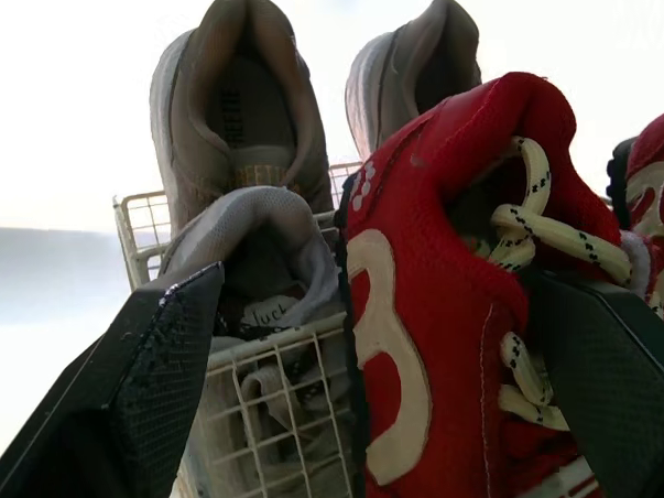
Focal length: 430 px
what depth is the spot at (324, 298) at 15.7 cm
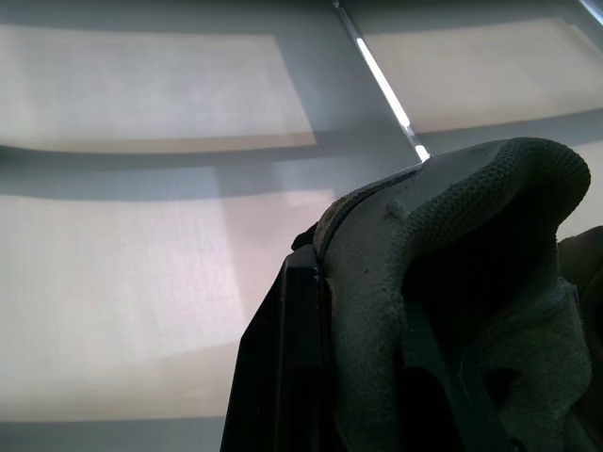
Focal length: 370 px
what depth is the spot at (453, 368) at 6.1 cm
